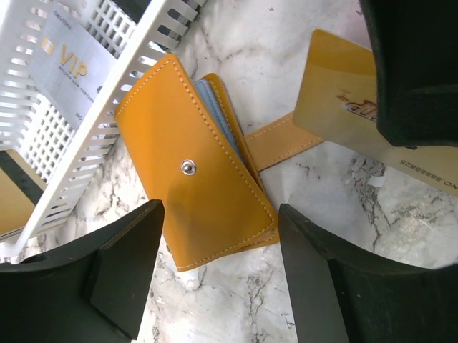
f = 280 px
Given the white basket @ 66,156, is the silvery-white card down or up from it in the picture? Up
Say the gripper slides left. Does it end up farther from the white basket @ 66,156? Answer yes or no. No
Someone wants to drag the white basket @ 66,156 to the card holder @ 220,214. Do they drag it right or left in the picture? Right
Going by the photo, to move the silvery-white card to where the card holder @ 220,214 is, would you go right or left? Right
Using the card holder @ 220,214 as the anchor, which vertical direction in the image is the white basket @ 66,156? Answer up or down. Up
